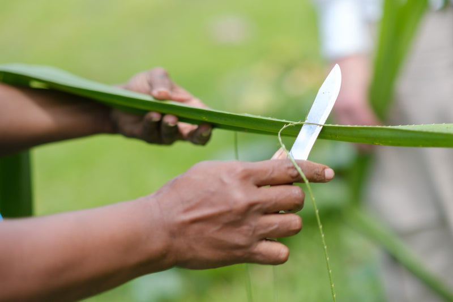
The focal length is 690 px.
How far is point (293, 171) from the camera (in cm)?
64.2
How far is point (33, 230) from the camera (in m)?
0.60
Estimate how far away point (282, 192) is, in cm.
64.4
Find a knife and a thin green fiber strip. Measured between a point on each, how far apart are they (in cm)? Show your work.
Knife: pixel (317, 115), depth ≈ 65.6 cm
Thin green fiber strip: pixel (315, 209), depth ≈ 63.4 cm
Gap across the image ≈ 8.8 cm
Depth gap = 65.6 - 63.4 = 2.2 cm
Straight-line distance = √(gap across the image² + depth gap²) = √(8.8² + 2.2²) = 9.1 cm
